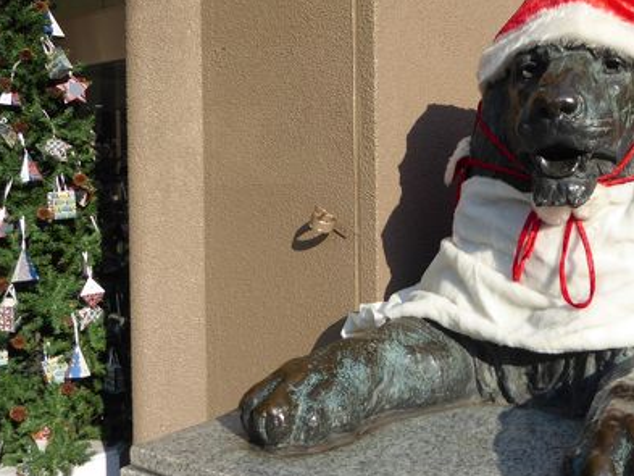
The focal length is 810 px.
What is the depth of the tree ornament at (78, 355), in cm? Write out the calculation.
Edge pixels: (76, 315), (72, 380)
Real size ≈ 30.7 cm
Size in the image = sqrt((76 - 72)^2 + (380 - 315)^2) = 65 px
Depth = focal length * real size / size in the image = 810 * 30.7 / 65 = 382.6 cm
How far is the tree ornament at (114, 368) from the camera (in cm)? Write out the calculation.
Edge pixels: (113, 348), (113, 394)
Real size ≈ 23.3 cm
Size in the image = 394 - 348 = 46 px
Depth = focal length * real size / size in the image = 810 * 23.3 / 46 = 410.3 cm
